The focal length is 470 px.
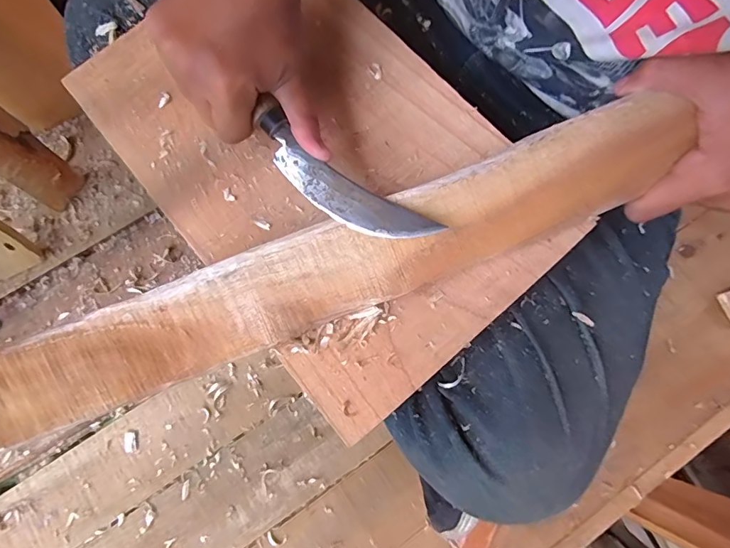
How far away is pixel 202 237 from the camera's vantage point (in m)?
0.304

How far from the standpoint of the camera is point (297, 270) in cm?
27.5

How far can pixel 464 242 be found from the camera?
0.283 meters

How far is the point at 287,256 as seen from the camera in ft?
0.897

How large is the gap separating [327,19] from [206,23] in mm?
115

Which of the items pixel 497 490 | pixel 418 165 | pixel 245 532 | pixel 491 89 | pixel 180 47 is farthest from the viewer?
pixel 245 532

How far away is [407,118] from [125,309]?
0.708ft

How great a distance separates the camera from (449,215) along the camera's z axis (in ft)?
0.920

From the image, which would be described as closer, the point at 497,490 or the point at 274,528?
the point at 497,490

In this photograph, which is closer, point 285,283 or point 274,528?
point 285,283

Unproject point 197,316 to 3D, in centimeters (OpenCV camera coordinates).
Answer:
(-9.9, 2.5, 27.2)

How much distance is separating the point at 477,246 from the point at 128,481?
1.388 feet

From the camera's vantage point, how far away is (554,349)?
0.990ft

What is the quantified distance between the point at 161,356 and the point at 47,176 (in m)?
0.330

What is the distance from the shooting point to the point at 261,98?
27.4 cm

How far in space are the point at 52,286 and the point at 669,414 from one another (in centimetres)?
69.4

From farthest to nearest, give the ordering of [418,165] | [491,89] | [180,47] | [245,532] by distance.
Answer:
[245,532] → [491,89] → [418,165] → [180,47]

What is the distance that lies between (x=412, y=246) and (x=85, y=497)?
1.415 ft

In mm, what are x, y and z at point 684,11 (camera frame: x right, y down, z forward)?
(172, -143, 261)

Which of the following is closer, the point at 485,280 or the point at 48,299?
the point at 485,280

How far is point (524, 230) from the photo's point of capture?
286 mm

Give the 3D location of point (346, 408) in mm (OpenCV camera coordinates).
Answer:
(-12, 80, 282)

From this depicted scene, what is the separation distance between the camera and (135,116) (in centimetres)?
32.5
